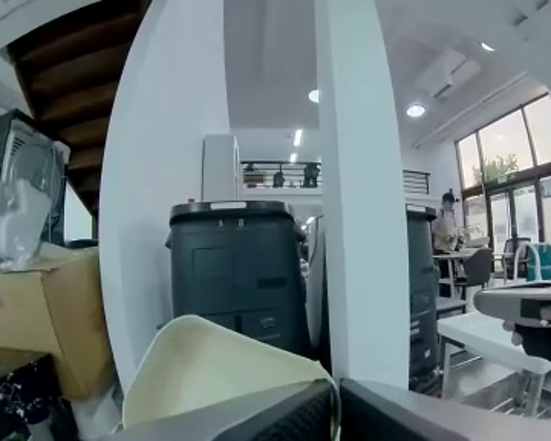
Question: what depth is the spot at pixel (423,91) at
Use metres. Leave out the unit.
Answer: 4.61

Question: Work out how far the spot at pixel (253,152) is from the camera's viewpoint. Use metres. Leave out the unit.
Answer: 5.76

Question: Tell me the distance between the camera and the spot at pixel (395,163). Use metres. Leave out the unit.
Answer: 0.66

